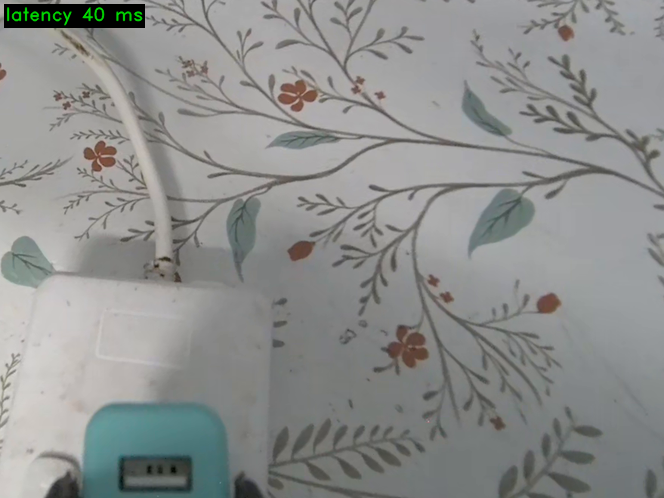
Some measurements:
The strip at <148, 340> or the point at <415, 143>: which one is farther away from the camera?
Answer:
The point at <415, 143>, it's more distant.
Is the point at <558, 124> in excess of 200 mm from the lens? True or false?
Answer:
True
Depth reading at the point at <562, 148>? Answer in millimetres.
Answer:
Depth: 239 mm.
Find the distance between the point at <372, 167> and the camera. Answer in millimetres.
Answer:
Maybe 222 mm.
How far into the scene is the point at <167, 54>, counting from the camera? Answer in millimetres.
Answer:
225 mm.
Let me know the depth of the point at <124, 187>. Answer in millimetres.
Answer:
The point at <124, 187> sits about 198 mm away.
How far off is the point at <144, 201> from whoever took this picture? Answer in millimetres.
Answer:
Its depth is about 198 mm.
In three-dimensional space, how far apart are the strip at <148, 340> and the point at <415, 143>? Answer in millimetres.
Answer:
Best guess: 135 mm.
